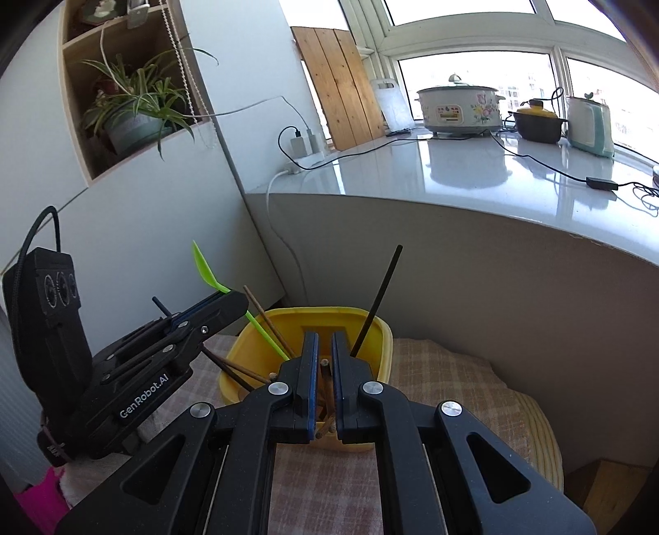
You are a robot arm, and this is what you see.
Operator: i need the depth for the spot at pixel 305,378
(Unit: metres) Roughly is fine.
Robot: 0.08 metres
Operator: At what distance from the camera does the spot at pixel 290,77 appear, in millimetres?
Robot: 510 millimetres
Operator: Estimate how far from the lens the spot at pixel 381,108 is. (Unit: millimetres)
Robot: 736 millimetres
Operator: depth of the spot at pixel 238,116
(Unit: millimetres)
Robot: 465 millimetres
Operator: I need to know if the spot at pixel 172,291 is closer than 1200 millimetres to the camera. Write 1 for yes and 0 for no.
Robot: 1
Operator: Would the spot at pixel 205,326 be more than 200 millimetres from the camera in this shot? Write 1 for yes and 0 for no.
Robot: 0
